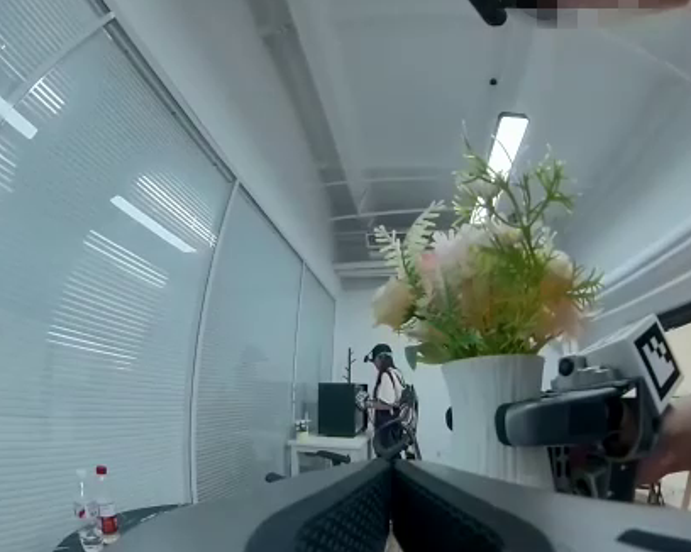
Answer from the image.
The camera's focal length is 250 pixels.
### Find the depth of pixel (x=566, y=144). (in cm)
Looks like 192.6 centimeters.

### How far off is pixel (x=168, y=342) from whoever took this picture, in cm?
It's 101.2 centimeters away.

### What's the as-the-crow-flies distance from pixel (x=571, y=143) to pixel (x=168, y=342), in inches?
I get 136.6 inches.

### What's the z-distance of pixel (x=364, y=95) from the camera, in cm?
Approximately 209.1 centimeters.

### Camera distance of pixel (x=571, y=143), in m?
1.885 meters from the camera.

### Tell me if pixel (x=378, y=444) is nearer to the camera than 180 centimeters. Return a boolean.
true

